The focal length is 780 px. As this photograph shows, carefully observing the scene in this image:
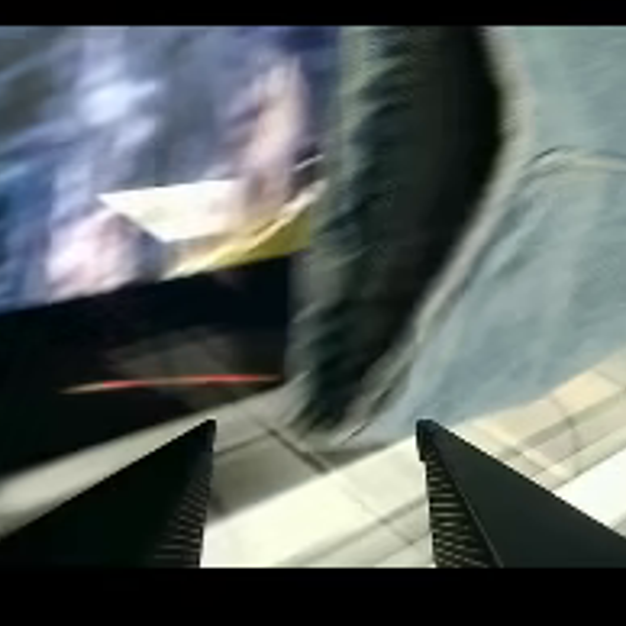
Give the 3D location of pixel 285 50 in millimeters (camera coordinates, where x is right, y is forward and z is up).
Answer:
(-6, 181, 62)

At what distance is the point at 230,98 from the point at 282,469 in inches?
4.64

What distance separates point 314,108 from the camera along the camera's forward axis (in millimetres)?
192

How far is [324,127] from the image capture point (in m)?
0.20

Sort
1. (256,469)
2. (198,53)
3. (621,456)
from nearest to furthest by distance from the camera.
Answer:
(198,53)
(256,469)
(621,456)

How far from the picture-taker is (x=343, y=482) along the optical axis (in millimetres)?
264

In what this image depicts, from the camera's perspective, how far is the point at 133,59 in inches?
6.29

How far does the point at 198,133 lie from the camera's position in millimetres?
175

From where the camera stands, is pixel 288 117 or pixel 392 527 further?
pixel 392 527

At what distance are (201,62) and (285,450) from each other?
4.76 inches

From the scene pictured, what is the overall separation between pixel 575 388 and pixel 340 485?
13.3 centimetres

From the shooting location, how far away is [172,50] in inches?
6.46

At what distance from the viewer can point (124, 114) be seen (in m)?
0.16

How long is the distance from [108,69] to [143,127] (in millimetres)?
15

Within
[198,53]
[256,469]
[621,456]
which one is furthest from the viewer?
[621,456]

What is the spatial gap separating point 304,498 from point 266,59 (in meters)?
0.14

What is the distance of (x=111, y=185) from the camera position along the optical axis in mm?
167

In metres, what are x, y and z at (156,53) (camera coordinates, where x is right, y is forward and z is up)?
(-0.033, 0.162, 0.055)

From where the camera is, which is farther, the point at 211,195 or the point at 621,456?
the point at 621,456

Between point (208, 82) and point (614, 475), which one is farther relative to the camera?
point (614, 475)

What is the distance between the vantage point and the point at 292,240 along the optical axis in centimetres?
20.4

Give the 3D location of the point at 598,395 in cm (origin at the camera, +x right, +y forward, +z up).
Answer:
(12.9, 35.6, -3.7)

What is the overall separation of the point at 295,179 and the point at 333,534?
136 millimetres
